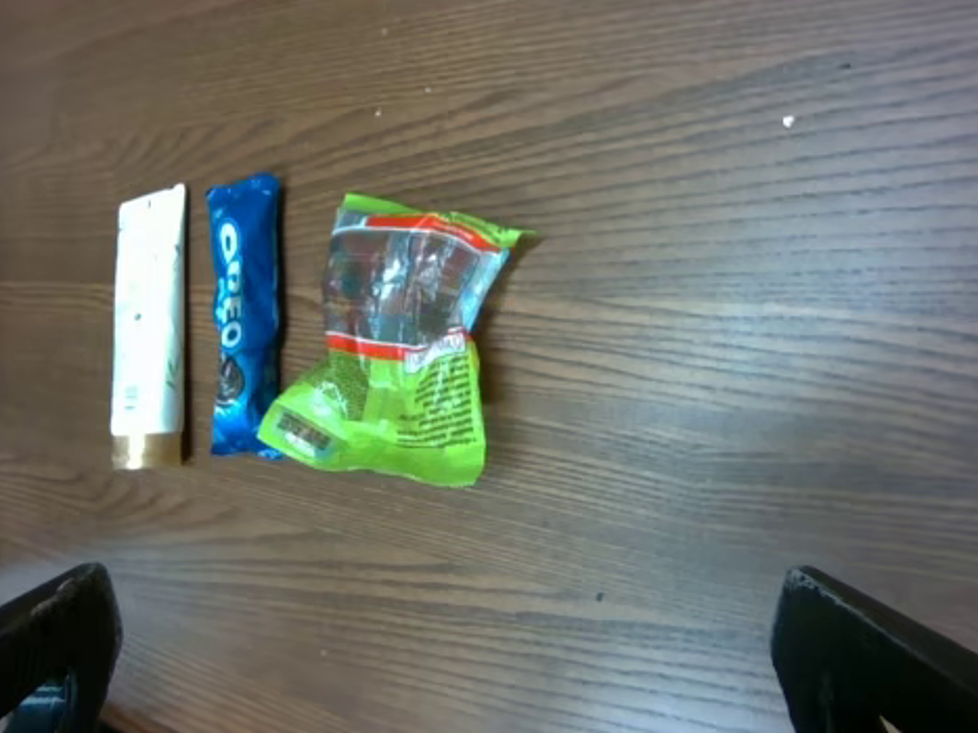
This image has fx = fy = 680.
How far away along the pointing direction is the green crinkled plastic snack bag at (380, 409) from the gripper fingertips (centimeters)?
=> approximately 26.6cm
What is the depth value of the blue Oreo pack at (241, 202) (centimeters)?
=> approximately 46.4cm
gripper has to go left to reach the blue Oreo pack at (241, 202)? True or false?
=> true
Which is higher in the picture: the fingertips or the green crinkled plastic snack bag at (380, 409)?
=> the green crinkled plastic snack bag at (380, 409)
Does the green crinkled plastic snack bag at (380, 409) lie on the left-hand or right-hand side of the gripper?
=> left
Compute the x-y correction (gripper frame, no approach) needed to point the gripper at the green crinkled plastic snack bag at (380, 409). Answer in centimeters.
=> left by 3.7cm and down by 11.9cm
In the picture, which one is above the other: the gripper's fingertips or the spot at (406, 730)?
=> the gripper's fingertips
